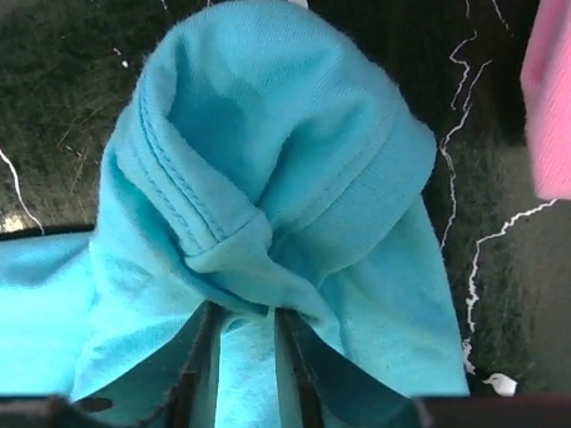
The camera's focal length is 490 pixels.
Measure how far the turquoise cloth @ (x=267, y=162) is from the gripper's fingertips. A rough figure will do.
about 0.05 metres
